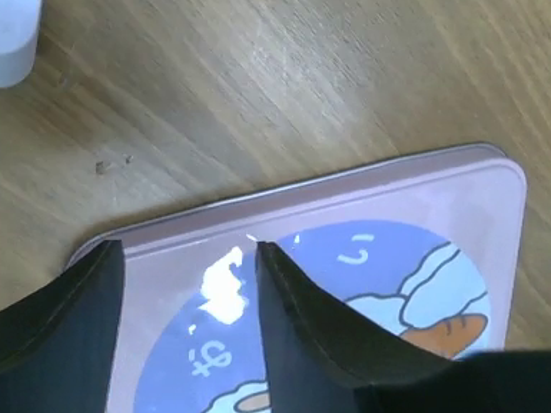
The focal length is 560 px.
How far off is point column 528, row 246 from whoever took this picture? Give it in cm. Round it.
27
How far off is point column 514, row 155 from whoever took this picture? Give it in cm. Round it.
24
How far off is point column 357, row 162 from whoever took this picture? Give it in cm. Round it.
21
